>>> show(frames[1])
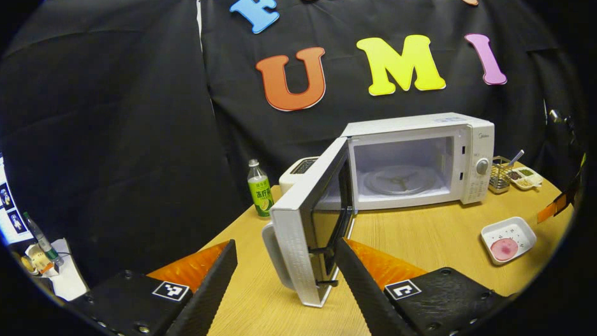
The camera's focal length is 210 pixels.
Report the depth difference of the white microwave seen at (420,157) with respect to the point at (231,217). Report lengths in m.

I'd say -0.344m.

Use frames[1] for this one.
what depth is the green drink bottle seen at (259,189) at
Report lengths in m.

Roughly 0.535m.

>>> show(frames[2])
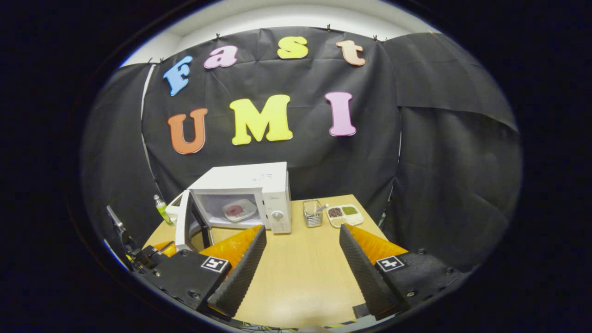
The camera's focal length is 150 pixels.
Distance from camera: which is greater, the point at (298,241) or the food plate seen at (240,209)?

The food plate seen at (240,209) is more distant.

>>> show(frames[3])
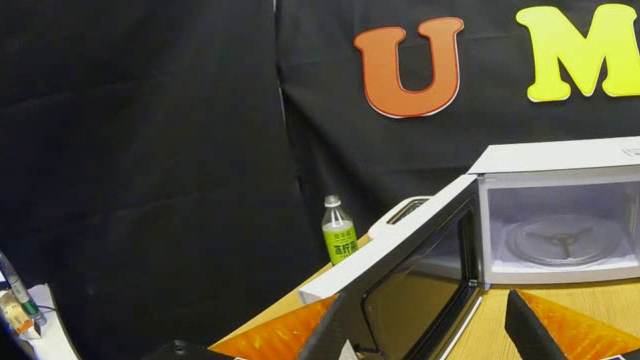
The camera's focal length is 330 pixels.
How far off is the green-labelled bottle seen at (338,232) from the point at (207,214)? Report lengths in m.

The distance is about 0.441m.

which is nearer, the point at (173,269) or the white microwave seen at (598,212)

The white microwave seen at (598,212) sits closer.

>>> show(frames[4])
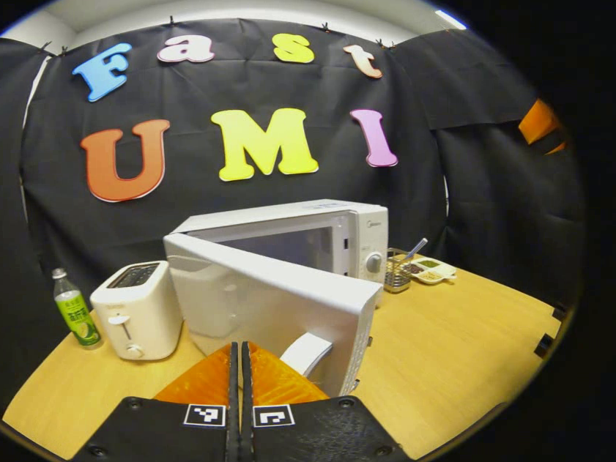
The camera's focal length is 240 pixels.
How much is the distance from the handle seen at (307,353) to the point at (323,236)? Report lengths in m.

About 0.340m.

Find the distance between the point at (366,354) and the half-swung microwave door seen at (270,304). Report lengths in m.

The distance is about 0.271m.

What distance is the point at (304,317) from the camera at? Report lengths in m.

Somewhere near 0.132m.

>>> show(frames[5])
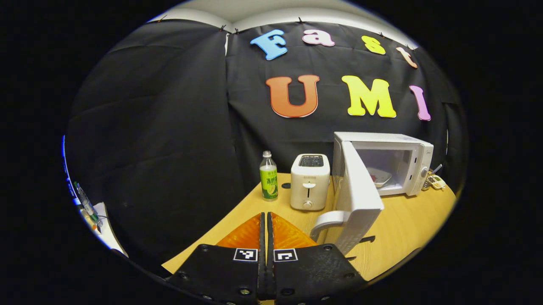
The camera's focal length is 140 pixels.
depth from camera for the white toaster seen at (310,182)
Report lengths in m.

0.354m or so.

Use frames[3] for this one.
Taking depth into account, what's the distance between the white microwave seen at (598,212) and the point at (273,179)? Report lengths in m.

Best guess: 0.803m.

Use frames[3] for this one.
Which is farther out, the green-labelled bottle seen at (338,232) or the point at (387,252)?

The green-labelled bottle seen at (338,232), it's more distant.

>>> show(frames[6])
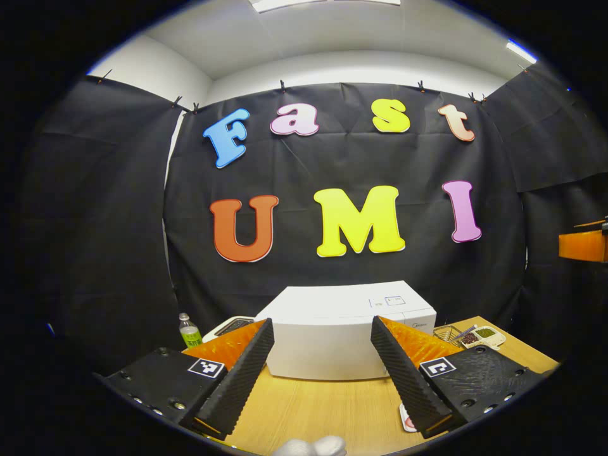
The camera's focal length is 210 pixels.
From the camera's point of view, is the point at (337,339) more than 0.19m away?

yes

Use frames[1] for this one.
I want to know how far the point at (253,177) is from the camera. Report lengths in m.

0.534m.

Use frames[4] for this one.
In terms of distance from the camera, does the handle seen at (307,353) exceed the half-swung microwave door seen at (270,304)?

no

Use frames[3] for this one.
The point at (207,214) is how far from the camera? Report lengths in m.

The point at (207,214) sits about 0.832m away.

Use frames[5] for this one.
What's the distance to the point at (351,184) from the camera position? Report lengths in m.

0.124m from the camera.

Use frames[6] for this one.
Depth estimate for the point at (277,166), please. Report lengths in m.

It's roughly 0.773m from the lens.

